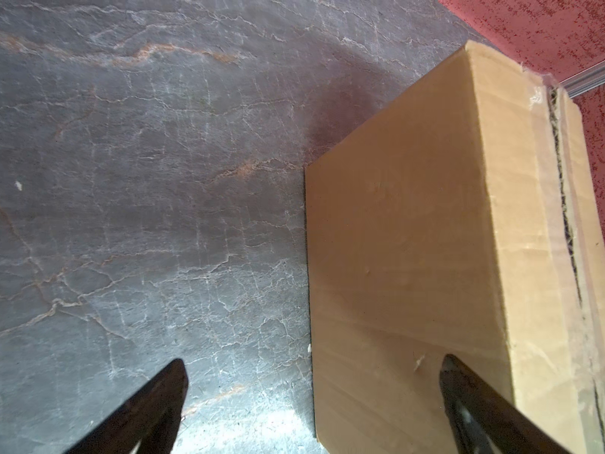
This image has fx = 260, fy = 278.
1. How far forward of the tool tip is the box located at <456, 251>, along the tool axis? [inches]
1.4 in forward.
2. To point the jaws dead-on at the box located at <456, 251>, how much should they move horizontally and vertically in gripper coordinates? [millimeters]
It's 66 mm right and 26 mm up.
